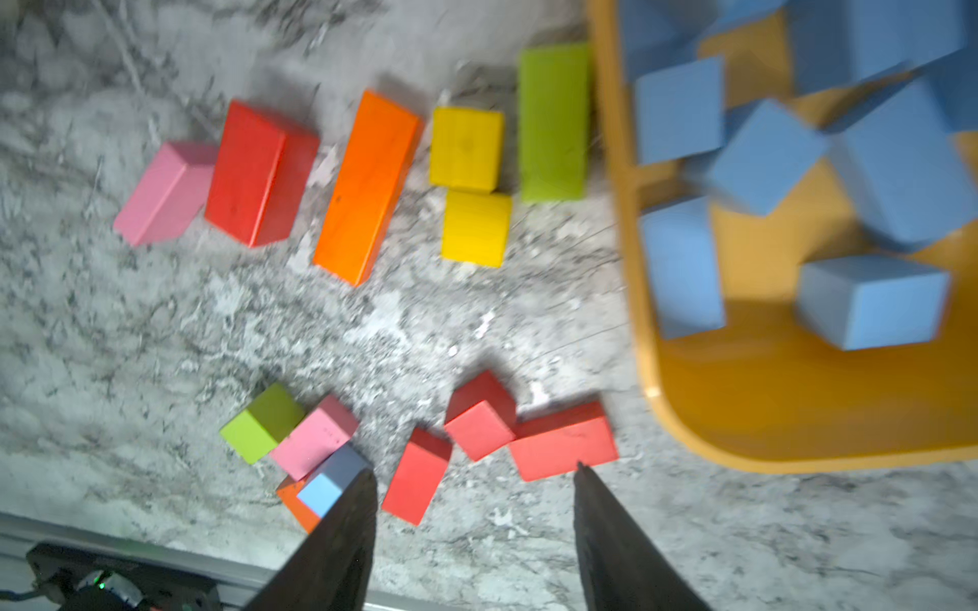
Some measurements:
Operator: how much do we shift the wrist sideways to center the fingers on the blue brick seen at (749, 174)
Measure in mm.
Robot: 105 to the right
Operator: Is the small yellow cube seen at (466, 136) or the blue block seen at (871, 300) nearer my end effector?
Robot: small yellow cube
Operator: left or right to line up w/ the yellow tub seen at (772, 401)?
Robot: right
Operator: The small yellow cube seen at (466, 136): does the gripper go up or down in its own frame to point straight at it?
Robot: up
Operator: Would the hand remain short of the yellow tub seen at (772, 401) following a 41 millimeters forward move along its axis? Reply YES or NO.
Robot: YES
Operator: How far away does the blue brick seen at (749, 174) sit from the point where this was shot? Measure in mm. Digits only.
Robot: 133
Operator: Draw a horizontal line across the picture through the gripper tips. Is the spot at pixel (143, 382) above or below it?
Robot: above
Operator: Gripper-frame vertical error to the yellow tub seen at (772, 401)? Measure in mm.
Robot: 22 down
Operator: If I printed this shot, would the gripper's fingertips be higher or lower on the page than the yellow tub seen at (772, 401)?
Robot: lower
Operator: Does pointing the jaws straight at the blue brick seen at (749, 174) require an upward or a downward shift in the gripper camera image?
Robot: up
